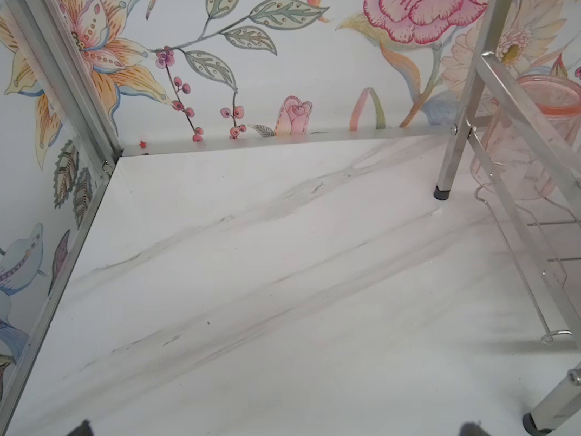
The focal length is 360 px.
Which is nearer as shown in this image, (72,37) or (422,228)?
(422,228)

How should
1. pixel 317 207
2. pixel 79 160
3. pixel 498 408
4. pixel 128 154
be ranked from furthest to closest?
pixel 128 154 > pixel 79 160 > pixel 317 207 > pixel 498 408

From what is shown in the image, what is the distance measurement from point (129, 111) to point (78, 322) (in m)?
0.292

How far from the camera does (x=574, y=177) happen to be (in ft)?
0.693

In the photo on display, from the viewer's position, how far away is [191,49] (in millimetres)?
462

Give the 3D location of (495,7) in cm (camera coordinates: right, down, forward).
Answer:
(15.4, -14.7, 29.0)

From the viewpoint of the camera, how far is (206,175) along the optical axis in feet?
1.535

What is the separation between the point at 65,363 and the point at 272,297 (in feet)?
0.630

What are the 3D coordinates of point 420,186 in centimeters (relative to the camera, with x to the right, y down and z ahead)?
(15.1, -3.3, 43.5)

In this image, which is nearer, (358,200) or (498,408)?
(498,408)

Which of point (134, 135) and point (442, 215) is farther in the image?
point (134, 135)

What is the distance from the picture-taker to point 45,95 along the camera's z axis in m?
0.439

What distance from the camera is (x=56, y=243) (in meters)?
0.439

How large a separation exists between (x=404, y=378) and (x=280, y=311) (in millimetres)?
118

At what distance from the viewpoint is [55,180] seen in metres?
0.446

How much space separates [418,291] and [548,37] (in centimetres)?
36.4

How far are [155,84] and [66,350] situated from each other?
0.326 metres

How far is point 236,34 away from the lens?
1.494ft

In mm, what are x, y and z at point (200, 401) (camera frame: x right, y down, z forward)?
(-73, 139, 287)

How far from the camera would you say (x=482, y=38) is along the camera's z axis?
30.8 cm

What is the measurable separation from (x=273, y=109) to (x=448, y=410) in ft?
1.307

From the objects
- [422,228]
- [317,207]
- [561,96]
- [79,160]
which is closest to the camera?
[561,96]

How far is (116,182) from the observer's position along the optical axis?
0.468 metres
